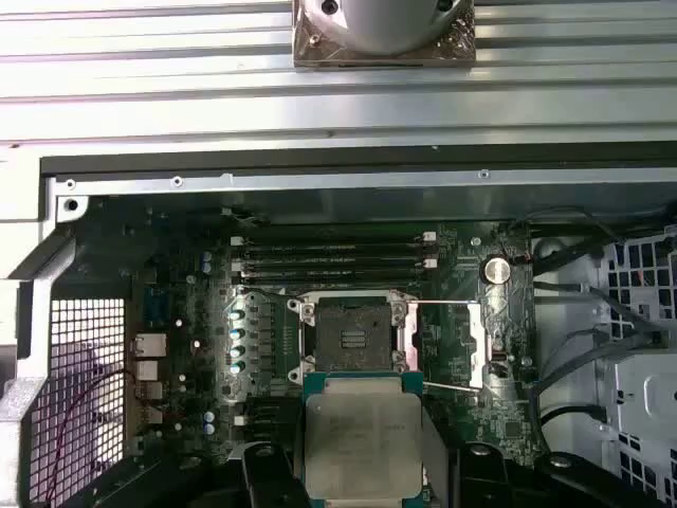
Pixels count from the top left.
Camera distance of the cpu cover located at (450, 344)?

~12.9 inches

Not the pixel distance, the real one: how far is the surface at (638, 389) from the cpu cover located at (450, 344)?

~4.8 inches

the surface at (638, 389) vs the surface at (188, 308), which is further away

The surface at (188, 308)

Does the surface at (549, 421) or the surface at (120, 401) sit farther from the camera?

The surface at (549, 421)

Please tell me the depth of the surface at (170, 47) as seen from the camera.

~14.8 inches

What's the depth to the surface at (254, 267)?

~13.1 inches

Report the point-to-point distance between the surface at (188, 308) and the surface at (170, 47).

~9.3 inches

